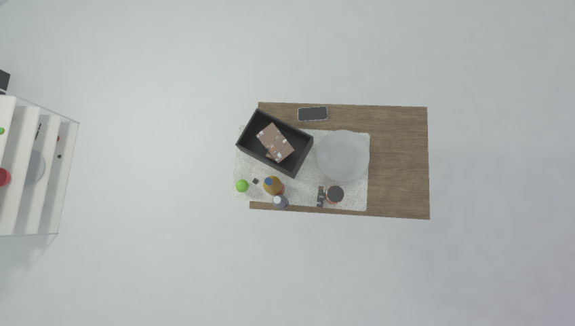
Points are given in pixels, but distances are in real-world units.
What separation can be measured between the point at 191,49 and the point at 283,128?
1.46 meters

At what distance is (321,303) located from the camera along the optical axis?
200.0cm

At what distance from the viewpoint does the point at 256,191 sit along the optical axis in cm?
144.1

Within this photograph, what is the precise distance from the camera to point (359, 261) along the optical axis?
203.1 centimetres

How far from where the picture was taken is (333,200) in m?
1.28

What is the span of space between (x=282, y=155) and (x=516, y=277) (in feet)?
5.89

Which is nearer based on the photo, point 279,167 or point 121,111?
point 279,167

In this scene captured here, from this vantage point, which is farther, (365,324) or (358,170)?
(365,324)

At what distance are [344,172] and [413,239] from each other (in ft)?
3.17

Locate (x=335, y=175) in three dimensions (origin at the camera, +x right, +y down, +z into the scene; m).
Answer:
(0.225, 0.059, 1.413)

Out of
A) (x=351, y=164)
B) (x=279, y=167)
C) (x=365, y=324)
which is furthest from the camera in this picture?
(x=365, y=324)

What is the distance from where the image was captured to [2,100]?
6.151 ft

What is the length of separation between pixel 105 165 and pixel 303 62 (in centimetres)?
172.3

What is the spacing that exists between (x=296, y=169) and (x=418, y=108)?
675 millimetres

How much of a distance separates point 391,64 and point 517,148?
1.05m

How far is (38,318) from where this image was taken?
2.12 m

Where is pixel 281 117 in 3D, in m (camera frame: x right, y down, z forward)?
(-0.029, -0.226, 1.504)

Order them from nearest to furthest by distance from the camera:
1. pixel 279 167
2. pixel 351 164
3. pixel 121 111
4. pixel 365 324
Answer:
pixel 279 167 < pixel 351 164 < pixel 365 324 < pixel 121 111

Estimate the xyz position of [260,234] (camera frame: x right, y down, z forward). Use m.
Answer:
(-0.189, 0.505, 2.117)

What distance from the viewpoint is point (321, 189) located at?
4.414 ft

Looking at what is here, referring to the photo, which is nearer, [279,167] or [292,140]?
[279,167]

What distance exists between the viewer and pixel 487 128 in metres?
2.14

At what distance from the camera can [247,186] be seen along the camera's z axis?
140.6 centimetres
